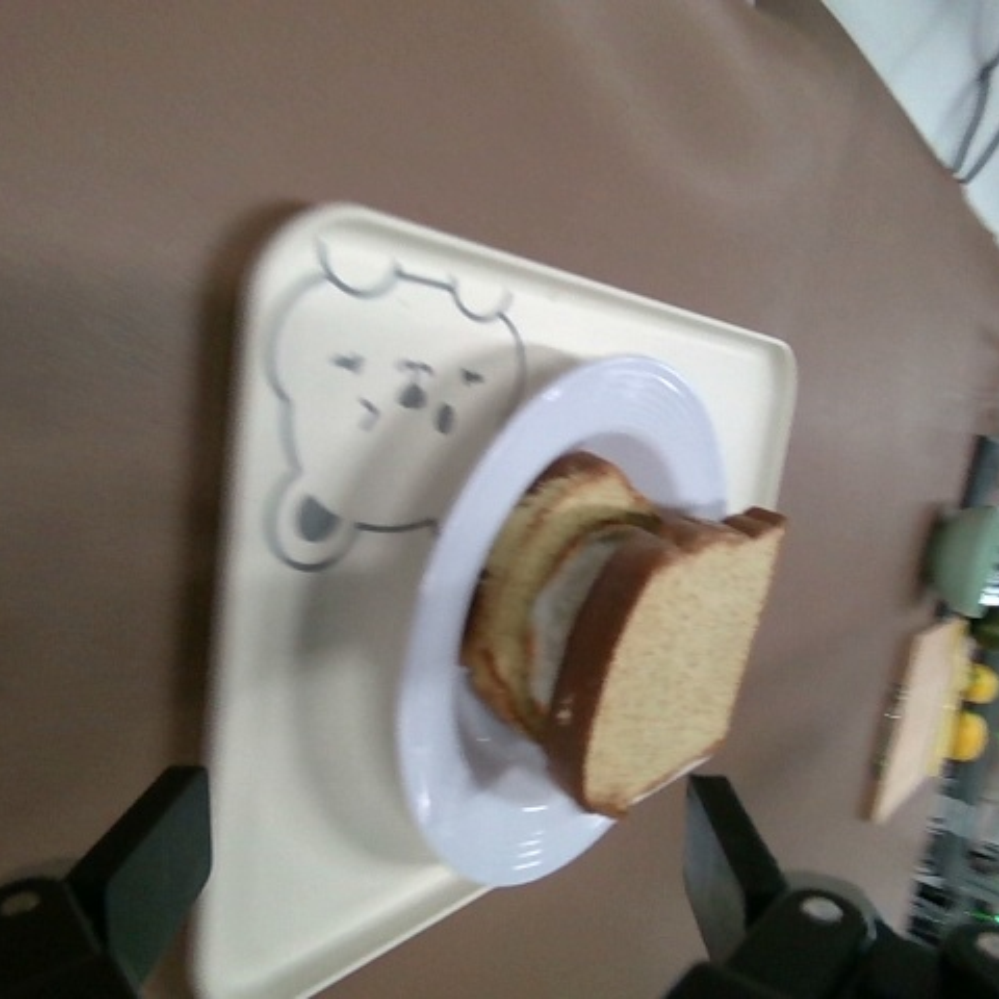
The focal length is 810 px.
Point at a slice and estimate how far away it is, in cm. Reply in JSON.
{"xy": [662, 635], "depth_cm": 29.0}
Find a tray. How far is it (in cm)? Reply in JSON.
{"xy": [398, 338], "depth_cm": 26.8}
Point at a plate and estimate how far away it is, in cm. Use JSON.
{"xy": [490, 810], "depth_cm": 31.5}
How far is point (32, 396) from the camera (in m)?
0.19
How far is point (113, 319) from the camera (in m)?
0.20
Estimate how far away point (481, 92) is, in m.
0.28
